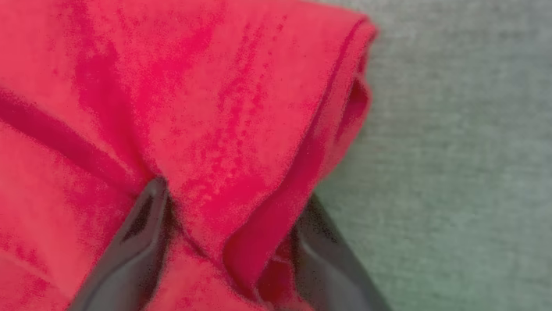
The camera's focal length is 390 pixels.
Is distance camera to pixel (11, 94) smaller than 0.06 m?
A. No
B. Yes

A. No

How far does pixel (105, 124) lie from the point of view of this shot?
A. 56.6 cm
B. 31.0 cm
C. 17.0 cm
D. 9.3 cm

D. 9.3 cm

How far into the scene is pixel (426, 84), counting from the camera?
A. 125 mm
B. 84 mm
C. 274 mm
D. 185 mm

B. 84 mm

